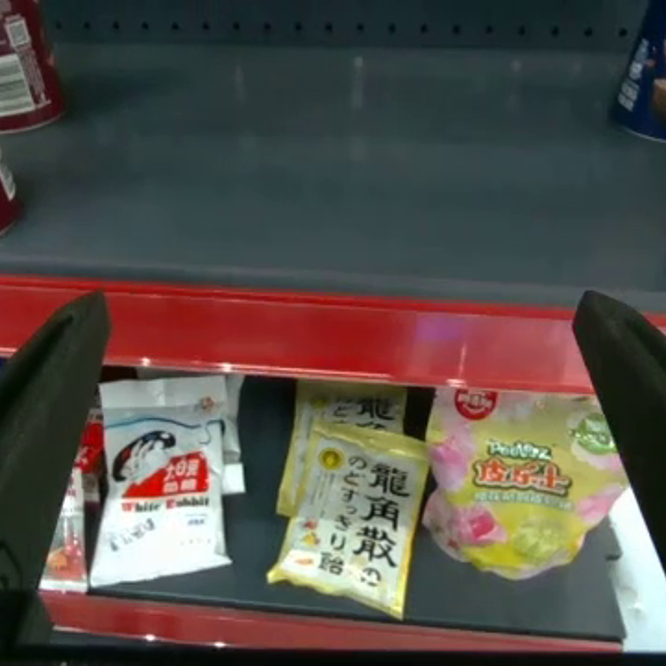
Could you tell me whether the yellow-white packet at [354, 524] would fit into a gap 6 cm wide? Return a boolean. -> False
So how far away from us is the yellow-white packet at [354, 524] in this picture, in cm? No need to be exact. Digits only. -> 63
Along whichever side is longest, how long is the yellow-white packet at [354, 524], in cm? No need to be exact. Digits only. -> 19
